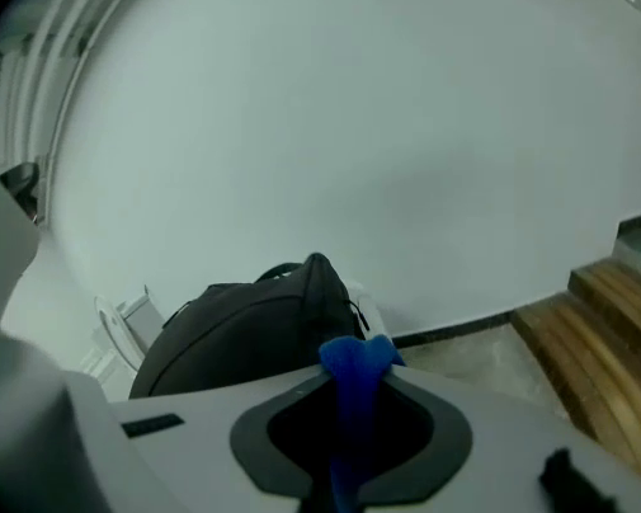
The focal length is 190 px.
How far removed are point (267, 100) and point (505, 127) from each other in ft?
2.537

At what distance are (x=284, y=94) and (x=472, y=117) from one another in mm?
587

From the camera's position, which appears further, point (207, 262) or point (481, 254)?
point (207, 262)

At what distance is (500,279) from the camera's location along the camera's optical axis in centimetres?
54.9

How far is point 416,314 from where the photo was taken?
27.82 inches

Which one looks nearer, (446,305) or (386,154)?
(386,154)

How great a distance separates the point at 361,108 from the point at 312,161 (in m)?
0.220

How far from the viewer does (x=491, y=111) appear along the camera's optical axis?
36.6 centimetres

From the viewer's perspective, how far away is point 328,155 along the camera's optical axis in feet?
1.859

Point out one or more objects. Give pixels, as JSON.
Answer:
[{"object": "cloth", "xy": [359, 354]}, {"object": "backpack", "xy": [251, 319]}]

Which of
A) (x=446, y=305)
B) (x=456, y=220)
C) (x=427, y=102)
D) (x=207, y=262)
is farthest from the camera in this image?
(x=207, y=262)

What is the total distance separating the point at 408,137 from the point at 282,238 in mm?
548

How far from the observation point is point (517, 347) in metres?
0.484

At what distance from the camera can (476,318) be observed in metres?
0.624

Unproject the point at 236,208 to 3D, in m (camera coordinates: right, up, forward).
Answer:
(-0.329, 0.185, 0.731)

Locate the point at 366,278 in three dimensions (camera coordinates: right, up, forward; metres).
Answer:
(0.171, -0.084, 0.702)

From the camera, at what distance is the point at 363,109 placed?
48.5 centimetres

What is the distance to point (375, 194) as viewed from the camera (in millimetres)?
577
